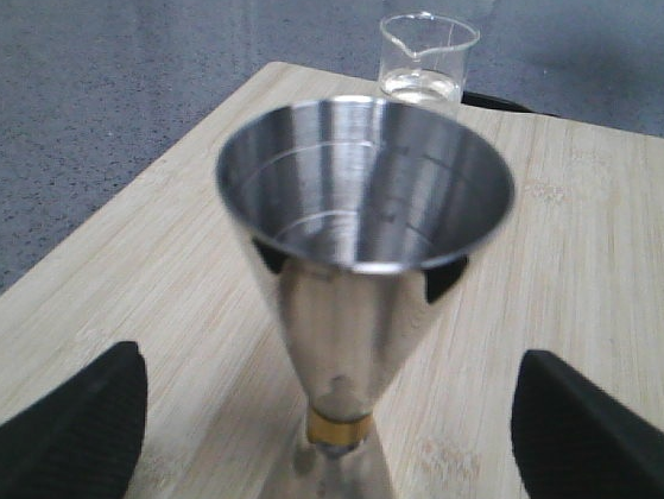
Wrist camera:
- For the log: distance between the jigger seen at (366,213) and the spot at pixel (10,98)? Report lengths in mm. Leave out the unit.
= 343
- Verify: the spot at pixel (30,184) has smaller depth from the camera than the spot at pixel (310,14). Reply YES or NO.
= YES
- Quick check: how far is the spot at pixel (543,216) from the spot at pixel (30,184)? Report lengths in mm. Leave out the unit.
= 258
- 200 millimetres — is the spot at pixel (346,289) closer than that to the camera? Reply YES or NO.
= YES
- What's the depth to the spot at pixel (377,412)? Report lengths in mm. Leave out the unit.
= 192
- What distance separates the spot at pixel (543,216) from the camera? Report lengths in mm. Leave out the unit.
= 277
